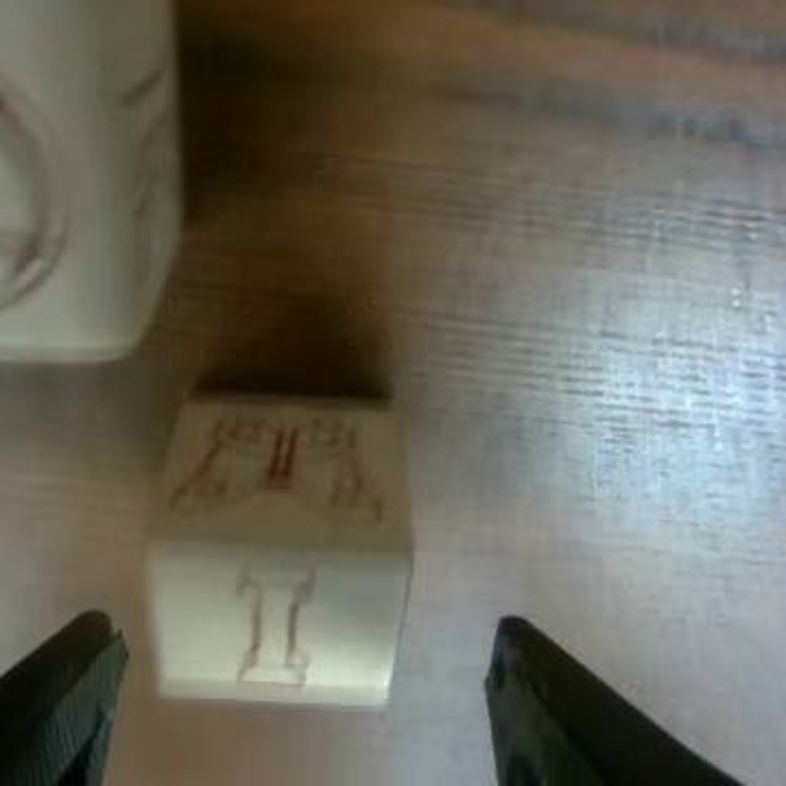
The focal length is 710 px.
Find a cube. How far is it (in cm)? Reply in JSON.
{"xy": [278, 564], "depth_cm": 8.1}
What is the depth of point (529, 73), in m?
0.076
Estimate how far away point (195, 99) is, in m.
0.079
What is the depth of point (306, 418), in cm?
9.8
